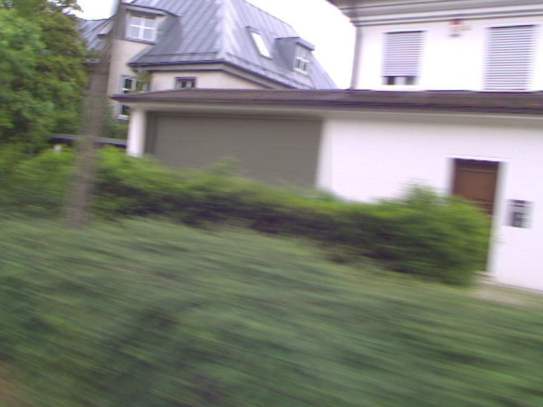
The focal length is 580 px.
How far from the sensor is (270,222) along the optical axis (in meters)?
7.51

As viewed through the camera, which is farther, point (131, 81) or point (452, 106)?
point (131, 81)

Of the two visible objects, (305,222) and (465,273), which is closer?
(465,273)

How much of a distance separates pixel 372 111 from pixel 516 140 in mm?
2973

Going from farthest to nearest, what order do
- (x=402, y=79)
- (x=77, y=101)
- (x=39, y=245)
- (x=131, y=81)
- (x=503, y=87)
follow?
(x=131, y=81)
(x=77, y=101)
(x=402, y=79)
(x=503, y=87)
(x=39, y=245)

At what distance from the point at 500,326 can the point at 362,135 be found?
275 inches

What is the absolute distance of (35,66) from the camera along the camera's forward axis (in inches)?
805

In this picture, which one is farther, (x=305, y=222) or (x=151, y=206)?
(x=151, y=206)

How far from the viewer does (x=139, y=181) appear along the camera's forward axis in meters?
8.62

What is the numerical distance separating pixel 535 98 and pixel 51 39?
671 inches

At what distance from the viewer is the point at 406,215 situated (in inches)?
240

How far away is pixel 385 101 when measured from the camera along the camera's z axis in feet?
43.3

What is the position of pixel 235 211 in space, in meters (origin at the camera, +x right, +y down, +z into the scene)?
(-0.45, 0.09, 7.31)

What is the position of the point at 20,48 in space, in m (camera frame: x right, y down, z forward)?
(-8.42, -5.00, 19.47)

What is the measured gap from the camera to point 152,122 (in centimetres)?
1730

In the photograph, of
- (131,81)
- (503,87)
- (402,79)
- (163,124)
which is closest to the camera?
(503,87)

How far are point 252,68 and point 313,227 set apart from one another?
1744cm

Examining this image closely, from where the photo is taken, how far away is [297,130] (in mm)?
14160

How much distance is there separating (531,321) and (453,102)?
614cm

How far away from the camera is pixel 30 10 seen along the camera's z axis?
8059mm

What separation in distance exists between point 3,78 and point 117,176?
1183cm

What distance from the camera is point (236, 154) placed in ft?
49.8

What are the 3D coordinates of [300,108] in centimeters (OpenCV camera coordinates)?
(68, -214, 1362)
